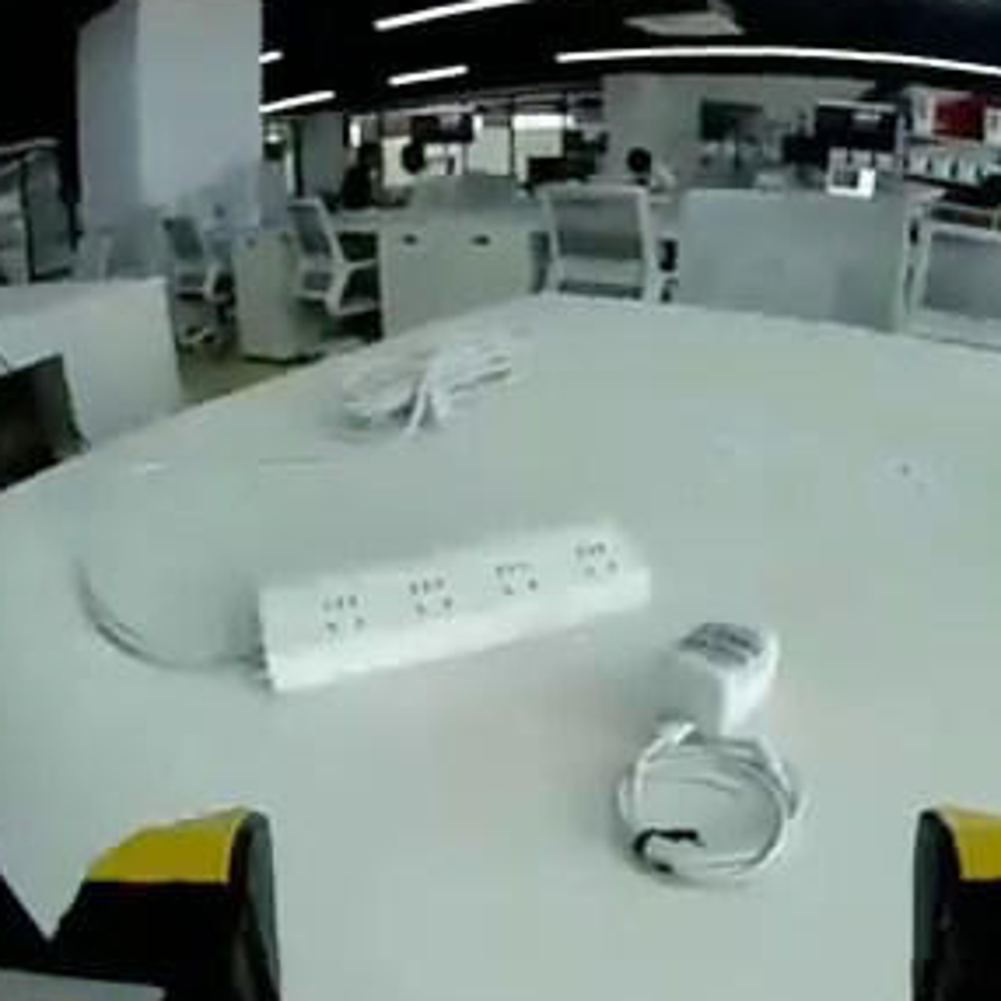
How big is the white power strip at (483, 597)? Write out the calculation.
Real size: about 19.9 cm
Edge pixels: (265, 643), (645, 563)
Size in pixels = sqrt((645 - 265)^2 + (643 - 563)^2) = 388 px
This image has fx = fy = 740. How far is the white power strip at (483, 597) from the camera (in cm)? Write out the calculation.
Distance from the camera = focal length * real size / size in pixels = 740 * 19.9 / 388 = 38.0 cm
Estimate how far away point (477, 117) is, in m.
4.94
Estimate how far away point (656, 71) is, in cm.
479.8
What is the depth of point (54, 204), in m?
4.08
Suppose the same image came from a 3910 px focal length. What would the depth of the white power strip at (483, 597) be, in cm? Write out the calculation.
Distance from the camera = focal length * real size / size in pixels = 3910 * 19.9 / 388 = 200.5 cm
